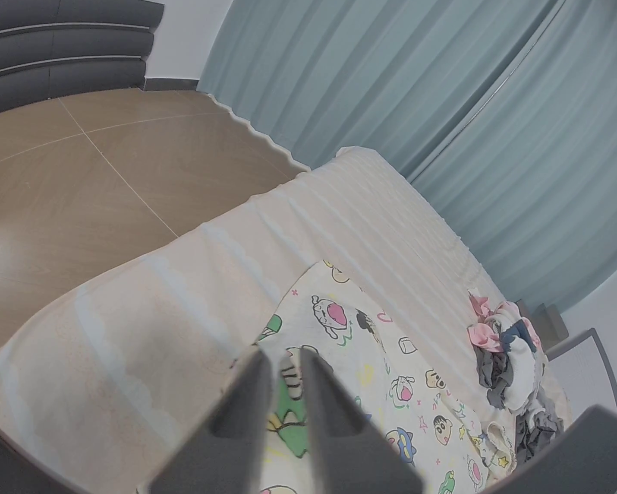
distance from the surface at 193,117 to the surface at 148,292 is roughly 141.3 cm
The surface at 293,37 is at a depth of 103.0 cm.
From the surface at 330,169 to the surface at 293,37 it is 117.1 cm.
The 3D distance between the surface at 206,152 and the surface at 181,38 comes to 89.5 cm.
Subtracting the depth of the surface at 407,360 from that of the surface at 206,152 gives 74.1 cm.
The range from the camera to the surface at 181,38 is 93.6 cm.
